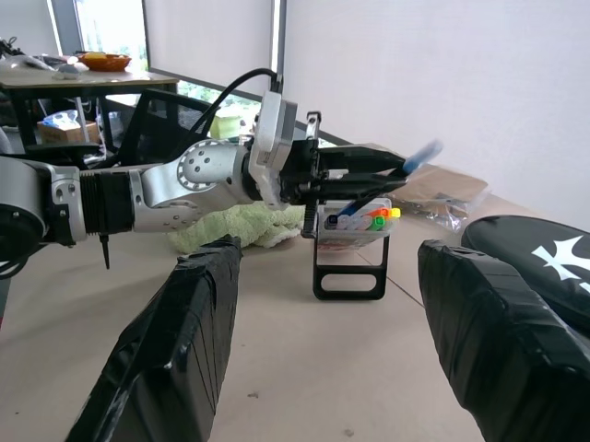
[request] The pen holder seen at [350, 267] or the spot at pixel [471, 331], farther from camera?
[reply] pen holder seen at [350, 267]
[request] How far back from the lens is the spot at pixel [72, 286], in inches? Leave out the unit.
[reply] 14.4
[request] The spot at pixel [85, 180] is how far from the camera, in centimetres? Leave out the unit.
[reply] 30.2
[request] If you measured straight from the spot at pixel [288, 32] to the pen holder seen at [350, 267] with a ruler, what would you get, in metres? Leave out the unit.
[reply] 1.085
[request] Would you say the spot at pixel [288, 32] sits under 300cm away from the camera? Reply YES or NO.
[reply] YES
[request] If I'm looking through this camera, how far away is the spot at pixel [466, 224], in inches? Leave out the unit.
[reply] 20.3
